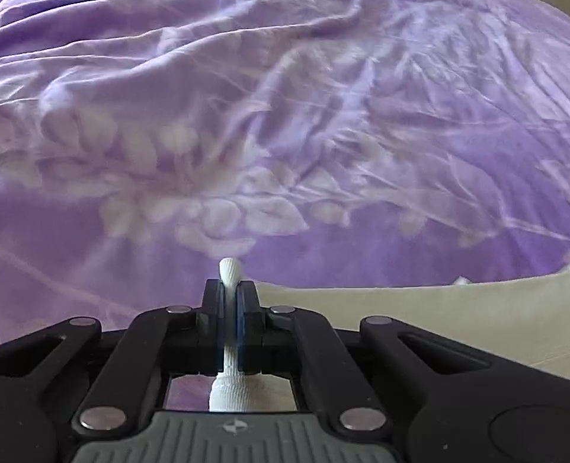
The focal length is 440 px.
**Question:** how far is the purple bedspread @ (173,97) from the surface at (60,112) in real life
**Answer:** 3.8 inches

**Question:** Can you see whether the surface at (226,169) or the cream garment @ (528,322) is farther from the camera?
**Answer:** The surface at (226,169)

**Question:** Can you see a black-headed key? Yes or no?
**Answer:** No

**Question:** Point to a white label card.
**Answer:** I'd need a view that shows the white label card, and this one doesn't.

